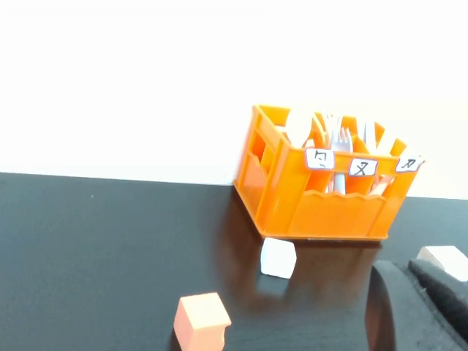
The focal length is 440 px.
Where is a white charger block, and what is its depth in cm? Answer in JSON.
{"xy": [278, 257], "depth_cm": 50.2}
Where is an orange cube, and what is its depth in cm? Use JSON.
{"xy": [202, 319], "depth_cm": 38.1}
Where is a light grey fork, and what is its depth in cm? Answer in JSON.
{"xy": [341, 142], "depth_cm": 56.2}
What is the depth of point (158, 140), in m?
0.61
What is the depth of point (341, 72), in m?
0.63
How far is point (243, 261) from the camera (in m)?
0.52
